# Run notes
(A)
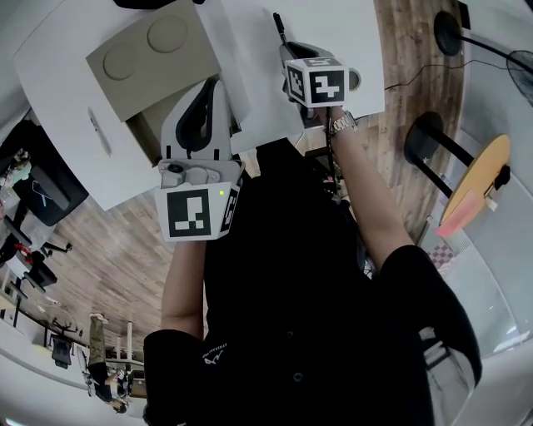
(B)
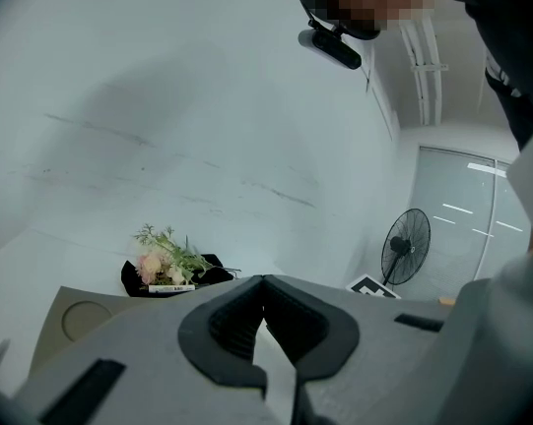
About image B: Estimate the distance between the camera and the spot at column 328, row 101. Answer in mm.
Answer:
608 mm
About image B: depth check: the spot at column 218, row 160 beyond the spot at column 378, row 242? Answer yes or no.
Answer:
No
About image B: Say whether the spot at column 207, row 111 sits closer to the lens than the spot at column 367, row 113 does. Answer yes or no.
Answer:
Yes
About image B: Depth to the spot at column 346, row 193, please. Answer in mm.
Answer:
924 mm
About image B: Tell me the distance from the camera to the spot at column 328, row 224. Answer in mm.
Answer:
880 mm
